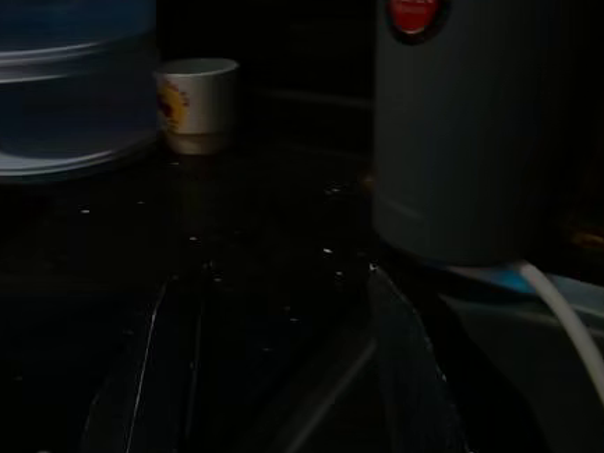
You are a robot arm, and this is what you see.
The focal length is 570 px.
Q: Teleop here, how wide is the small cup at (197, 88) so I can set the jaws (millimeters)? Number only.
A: 71
